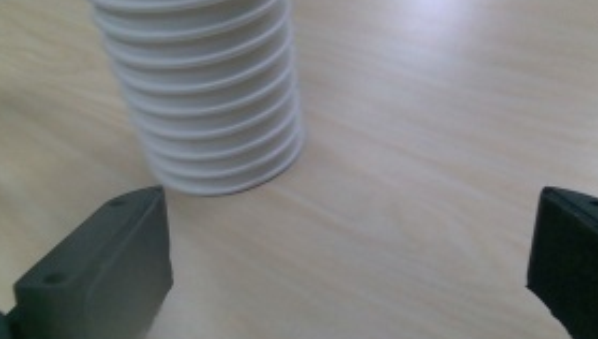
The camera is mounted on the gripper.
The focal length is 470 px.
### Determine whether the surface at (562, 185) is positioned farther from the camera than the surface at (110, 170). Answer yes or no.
No.

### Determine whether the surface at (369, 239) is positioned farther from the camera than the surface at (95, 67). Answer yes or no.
No.

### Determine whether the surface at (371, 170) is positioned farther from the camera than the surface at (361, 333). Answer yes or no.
Yes.

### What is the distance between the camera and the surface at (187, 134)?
~8.1 inches.

